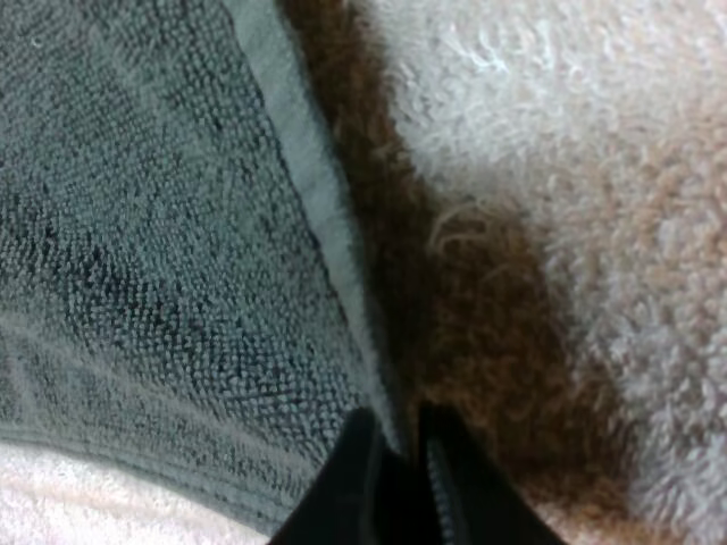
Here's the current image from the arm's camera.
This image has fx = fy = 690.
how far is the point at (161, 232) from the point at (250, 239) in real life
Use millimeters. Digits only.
26
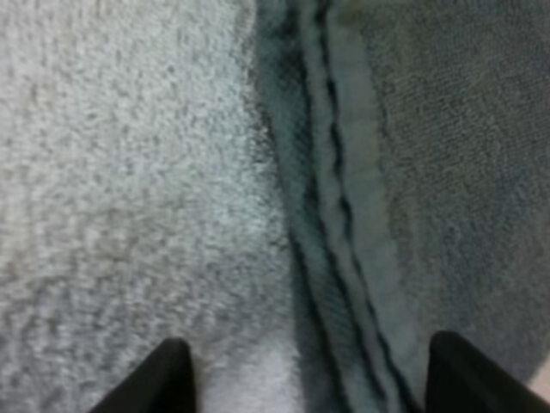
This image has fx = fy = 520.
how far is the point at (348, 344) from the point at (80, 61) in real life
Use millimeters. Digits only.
103
